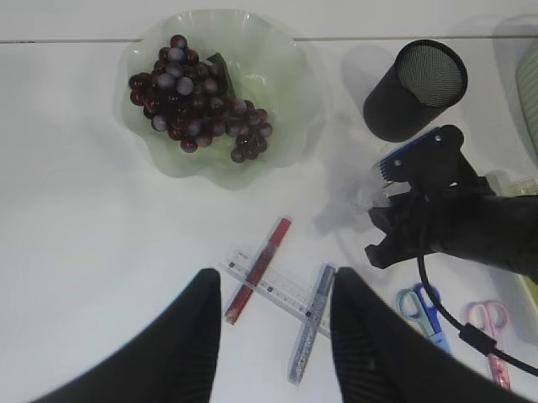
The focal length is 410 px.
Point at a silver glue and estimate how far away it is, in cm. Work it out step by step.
Location: (308, 331)
Opposite edges: (291, 383), (331, 265)
Size in pixels = √((331 - 291)² + (383 - 265)²) = 125 px
True size ≈ 13.2 cm
Depth = focal length × true size / size in pixels = 410 × 13.2 / 125 = 43.3 cm
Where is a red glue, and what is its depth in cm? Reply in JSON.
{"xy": [260, 268], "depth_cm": 46.6}
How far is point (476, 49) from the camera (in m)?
0.590
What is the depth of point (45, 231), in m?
0.451
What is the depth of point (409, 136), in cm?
52.6
